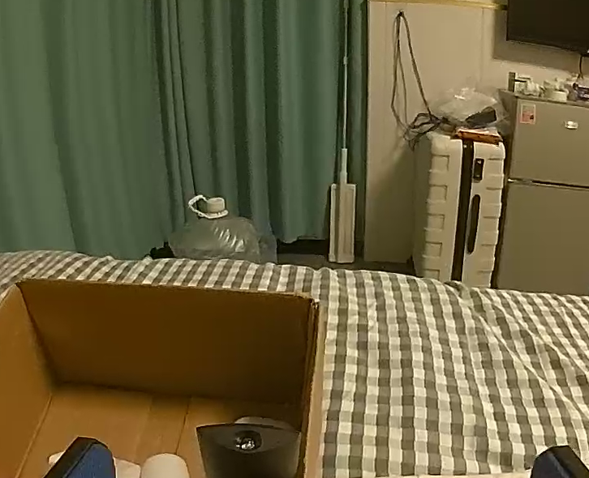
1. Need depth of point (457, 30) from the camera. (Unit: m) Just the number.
1.84
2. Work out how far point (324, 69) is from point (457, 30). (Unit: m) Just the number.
0.59
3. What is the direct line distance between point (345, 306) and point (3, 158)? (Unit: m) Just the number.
1.20
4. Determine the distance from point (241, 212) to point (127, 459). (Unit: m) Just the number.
2.05
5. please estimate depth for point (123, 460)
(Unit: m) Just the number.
0.32
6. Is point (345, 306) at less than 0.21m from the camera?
no
